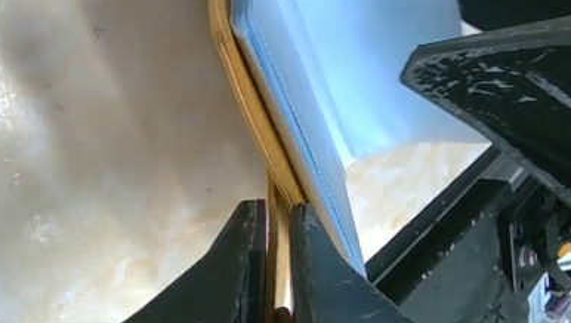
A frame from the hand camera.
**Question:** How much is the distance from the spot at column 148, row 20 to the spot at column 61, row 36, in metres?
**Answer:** ~0.027 metres

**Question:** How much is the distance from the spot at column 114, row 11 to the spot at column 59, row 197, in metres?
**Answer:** ~0.052 metres

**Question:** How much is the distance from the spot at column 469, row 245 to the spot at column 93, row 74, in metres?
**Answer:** ~0.259 metres

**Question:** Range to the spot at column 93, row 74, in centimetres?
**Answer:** ~16.9 centimetres

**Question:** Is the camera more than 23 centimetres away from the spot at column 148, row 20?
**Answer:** No

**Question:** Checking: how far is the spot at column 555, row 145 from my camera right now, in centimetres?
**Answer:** ~18.1 centimetres

